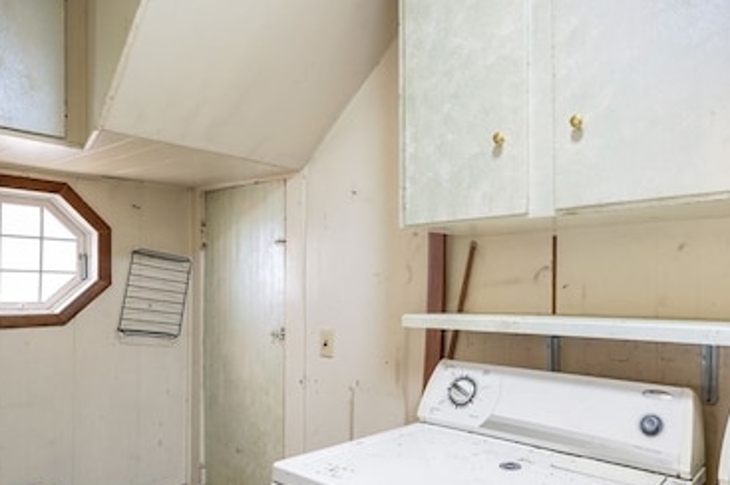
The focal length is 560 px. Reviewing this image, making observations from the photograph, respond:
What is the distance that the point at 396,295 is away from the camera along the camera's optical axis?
2182mm

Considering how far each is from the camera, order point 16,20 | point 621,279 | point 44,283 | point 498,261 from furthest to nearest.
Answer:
point 44,283 > point 16,20 > point 498,261 > point 621,279

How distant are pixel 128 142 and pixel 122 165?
474 mm

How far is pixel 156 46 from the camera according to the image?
76.4 inches

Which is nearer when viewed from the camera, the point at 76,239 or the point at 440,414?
the point at 440,414

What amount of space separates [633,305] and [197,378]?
8.14 ft

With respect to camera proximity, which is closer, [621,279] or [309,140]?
[621,279]

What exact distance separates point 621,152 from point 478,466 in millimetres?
813

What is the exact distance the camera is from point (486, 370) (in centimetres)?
163

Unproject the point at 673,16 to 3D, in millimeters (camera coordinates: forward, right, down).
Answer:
(1192, 673, -487)

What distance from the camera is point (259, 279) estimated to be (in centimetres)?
287

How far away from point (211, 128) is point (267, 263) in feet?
2.52

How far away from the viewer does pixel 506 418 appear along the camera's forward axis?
4.89 feet

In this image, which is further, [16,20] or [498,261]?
[16,20]

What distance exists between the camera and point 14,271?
279 cm

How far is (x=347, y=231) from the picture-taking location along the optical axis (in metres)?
2.41

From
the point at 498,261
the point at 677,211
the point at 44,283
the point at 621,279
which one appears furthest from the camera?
the point at 44,283

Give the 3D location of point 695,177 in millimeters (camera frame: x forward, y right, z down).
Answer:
(1138, 708, -138)

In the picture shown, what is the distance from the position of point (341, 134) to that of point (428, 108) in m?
0.86

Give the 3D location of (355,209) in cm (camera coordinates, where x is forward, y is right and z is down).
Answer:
(239, -3, -13)

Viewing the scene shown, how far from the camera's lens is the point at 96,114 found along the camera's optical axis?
212cm

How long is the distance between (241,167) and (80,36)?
0.75 m

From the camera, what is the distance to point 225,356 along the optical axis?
306cm
